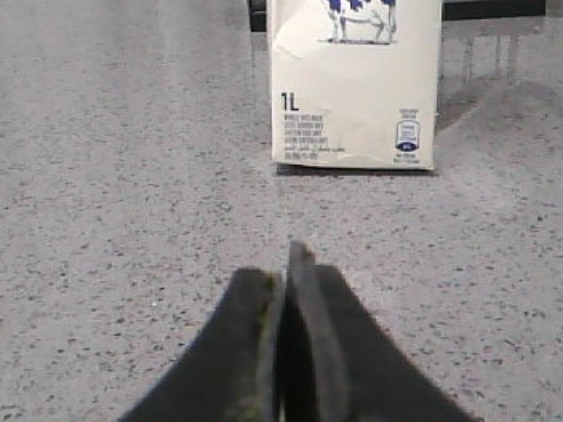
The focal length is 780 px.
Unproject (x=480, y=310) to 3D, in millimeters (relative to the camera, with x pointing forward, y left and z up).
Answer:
(262, -65, -32)

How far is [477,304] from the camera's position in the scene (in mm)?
265

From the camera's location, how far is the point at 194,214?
33.1cm

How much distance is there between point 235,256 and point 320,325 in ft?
0.664

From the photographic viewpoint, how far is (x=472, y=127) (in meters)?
0.400

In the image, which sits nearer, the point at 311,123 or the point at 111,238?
the point at 111,238

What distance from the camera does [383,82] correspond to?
331mm

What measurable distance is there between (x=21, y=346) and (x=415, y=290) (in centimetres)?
13.1

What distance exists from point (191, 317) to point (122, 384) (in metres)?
0.036

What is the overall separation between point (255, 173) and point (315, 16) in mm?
80

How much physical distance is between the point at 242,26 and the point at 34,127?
0.737 feet

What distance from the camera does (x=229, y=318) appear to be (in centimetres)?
10.1

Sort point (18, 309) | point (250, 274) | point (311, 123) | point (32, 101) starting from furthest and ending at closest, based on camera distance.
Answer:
point (32, 101) → point (311, 123) → point (18, 309) → point (250, 274)

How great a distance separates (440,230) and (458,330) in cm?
6.4

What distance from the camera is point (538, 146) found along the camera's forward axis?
0.376 metres

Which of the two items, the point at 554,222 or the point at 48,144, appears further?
the point at 48,144

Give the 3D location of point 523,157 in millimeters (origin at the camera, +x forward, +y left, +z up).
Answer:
(364, -113, 25)

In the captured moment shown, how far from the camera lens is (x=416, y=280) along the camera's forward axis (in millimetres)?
280

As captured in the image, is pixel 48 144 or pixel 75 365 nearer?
pixel 75 365

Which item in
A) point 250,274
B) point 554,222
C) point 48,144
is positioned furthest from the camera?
point 48,144

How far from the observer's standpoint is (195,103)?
45.2 cm

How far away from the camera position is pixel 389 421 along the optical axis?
0.077 metres

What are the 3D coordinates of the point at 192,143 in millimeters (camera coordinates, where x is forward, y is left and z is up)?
(399, 45, 35)
